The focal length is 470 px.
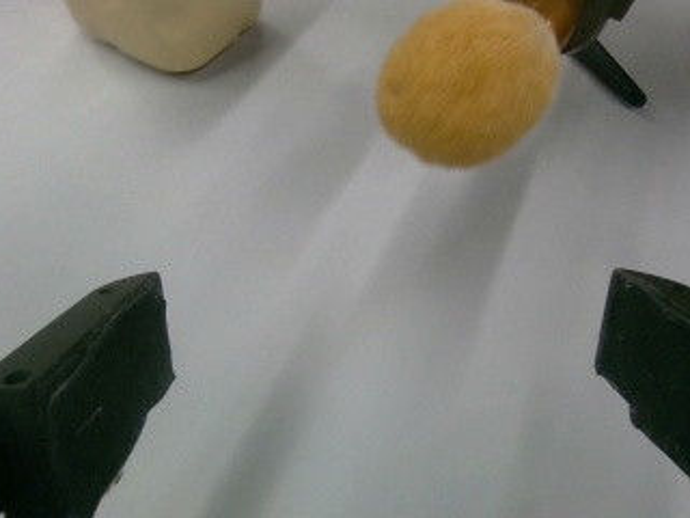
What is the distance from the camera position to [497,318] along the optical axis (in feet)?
0.65

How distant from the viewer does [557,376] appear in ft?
0.62

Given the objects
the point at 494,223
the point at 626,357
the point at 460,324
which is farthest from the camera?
the point at 494,223

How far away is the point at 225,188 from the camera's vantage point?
0.21 metres

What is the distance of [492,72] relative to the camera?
0.430 feet

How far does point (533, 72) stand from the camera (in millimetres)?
134

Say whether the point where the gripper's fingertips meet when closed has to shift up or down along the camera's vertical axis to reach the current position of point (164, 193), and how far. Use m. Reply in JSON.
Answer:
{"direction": "up", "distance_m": 0.037}

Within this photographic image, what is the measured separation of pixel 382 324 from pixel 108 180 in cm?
13.5

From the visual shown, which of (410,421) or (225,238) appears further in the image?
(225,238)

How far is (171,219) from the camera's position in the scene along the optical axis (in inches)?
7.81

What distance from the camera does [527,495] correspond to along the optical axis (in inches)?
6.46

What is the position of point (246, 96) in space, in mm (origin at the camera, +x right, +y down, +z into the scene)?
(-51, -85, 243)

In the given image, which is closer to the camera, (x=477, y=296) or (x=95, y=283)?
(x=95, y=283)

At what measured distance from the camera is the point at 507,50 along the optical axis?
131 millimetres

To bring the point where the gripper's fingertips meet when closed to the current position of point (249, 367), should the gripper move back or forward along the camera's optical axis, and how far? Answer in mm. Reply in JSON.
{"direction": "forward", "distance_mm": 58}

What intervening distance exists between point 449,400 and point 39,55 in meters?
0.26

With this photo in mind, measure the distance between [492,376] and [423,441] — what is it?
0.04m

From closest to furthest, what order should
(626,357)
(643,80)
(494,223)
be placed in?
(626,357), (494,223), (643,80)

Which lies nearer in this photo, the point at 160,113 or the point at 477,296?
the point at 477,296

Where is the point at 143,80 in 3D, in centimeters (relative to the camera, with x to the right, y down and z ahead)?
(-10.4, -9.1, 23.7)

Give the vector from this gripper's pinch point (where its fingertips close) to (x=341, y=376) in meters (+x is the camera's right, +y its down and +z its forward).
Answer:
(-0.009, 0.036, 0.062)

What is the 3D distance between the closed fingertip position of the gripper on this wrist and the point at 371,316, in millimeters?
78

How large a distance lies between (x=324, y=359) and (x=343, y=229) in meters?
0.06

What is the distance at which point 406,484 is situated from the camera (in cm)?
16.0

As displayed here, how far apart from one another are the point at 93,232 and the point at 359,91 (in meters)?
0.15

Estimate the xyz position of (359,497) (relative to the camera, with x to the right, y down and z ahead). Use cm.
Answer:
(0.5, 7.9, 15.5)

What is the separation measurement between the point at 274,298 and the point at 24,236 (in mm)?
103
